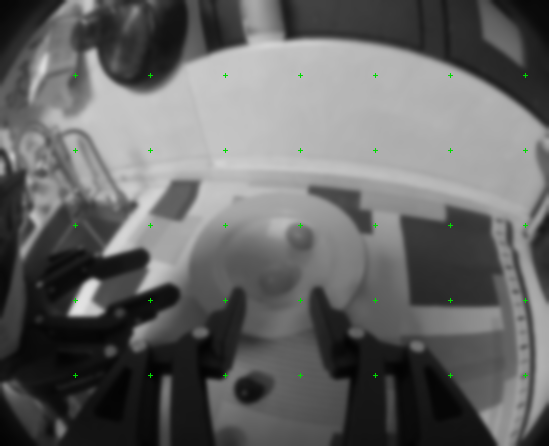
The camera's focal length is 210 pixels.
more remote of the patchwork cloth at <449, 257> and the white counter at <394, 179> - the white counter
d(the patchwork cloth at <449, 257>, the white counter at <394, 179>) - 5.8in
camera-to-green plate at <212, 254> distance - 10.5in
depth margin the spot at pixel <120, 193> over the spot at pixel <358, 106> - 5.6in
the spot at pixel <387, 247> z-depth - 10.2in
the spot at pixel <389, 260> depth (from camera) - 9.7in
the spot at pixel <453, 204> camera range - 10.5in
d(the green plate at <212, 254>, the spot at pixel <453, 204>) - 15.6in
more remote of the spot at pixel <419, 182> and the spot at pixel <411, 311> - the spot at pixel <419, 182>
